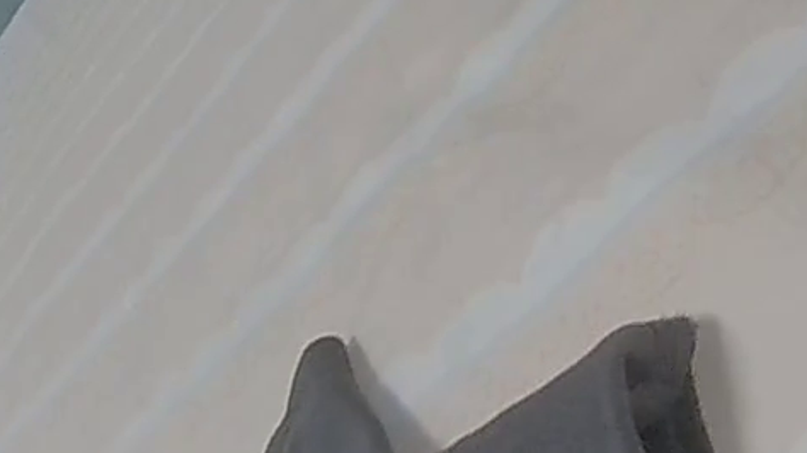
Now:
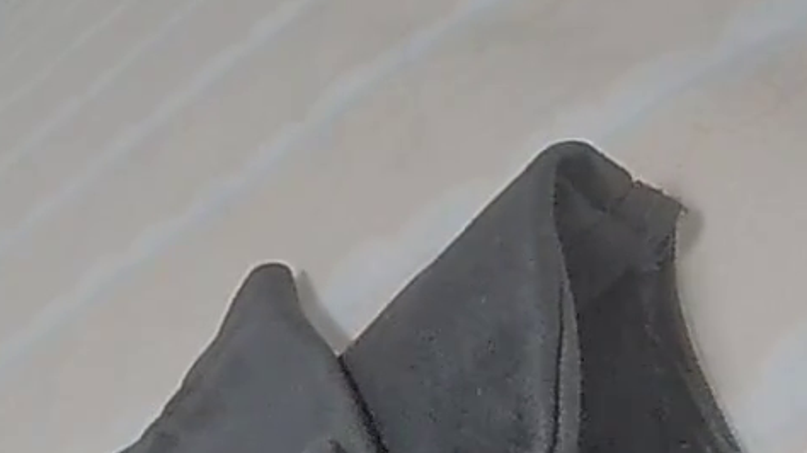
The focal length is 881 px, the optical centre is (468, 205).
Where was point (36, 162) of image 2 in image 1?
[95, 272]
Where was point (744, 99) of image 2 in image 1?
[741, 179]
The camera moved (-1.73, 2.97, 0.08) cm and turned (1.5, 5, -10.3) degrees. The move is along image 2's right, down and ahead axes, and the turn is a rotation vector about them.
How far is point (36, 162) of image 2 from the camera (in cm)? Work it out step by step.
Same point in image 1: (95, 272)
Lens distortion: too large to triangulate
Depth by eye ≈ 42.4 cm
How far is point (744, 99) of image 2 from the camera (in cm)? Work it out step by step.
Same point in image 1: (741, 179)
Lens distortion: small
Corrected for the turn = (741, 179) rotated by (-1.5, -5, 10.3) degrees = (657, 244)
Shift in y = 244 − 99 = 145 px
Pixels from centre = 244 − 205 = 39 px
Depth = (focal length × move down − pixels from centre × move ahead) ÷ shift = (881 × 2.97 − 39 × 0.08) ÷ 145 = (2616.57 − 3.12) ÷ 145 = 2613.45 ÷ 145 = 18.0 cm
